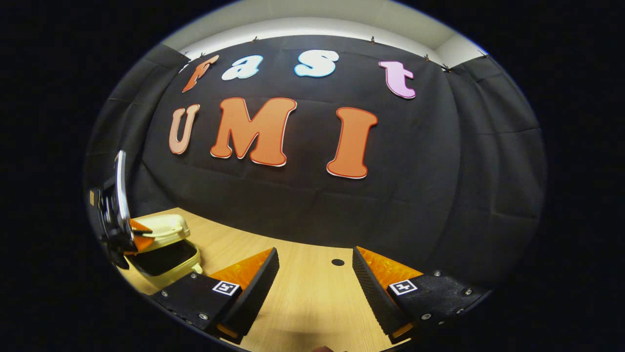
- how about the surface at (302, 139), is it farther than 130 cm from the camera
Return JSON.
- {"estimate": false}
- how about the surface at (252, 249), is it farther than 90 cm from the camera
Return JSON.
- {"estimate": false}
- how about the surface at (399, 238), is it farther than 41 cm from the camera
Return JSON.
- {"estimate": true}
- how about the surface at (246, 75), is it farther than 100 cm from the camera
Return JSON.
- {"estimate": false}
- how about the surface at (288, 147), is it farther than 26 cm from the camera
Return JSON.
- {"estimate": true}
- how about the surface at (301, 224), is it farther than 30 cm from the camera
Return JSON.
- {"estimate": true}
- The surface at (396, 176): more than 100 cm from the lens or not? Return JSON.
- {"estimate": false}
